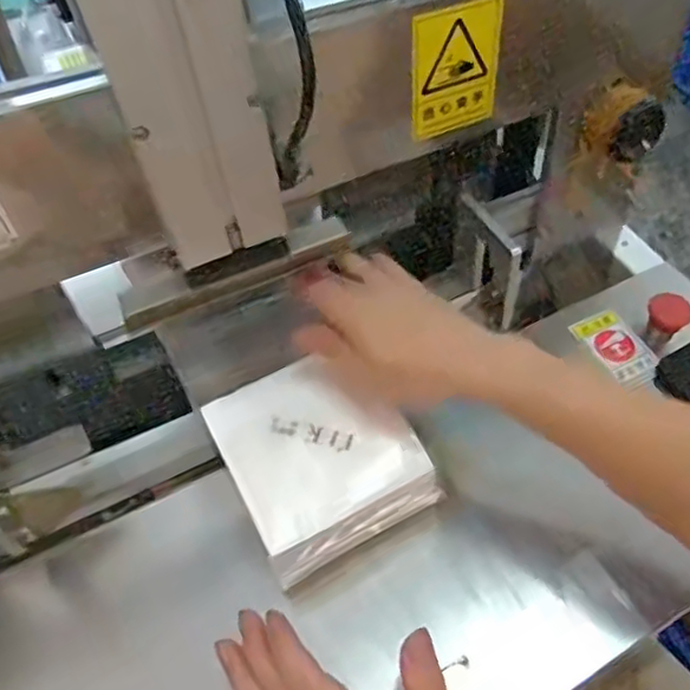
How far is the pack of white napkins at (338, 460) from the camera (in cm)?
45.1
